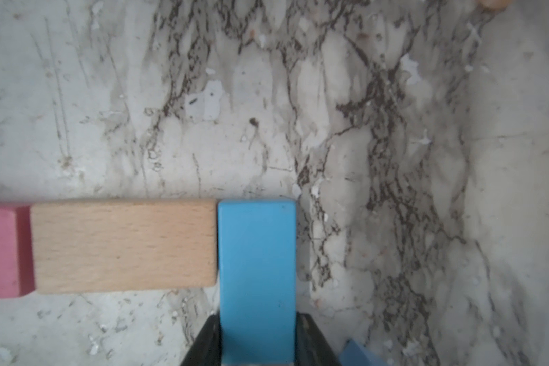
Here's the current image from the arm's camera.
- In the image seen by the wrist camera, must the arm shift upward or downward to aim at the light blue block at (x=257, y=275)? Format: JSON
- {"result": "up"}
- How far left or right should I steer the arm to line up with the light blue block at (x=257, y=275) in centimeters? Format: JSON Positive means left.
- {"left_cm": -0.1}
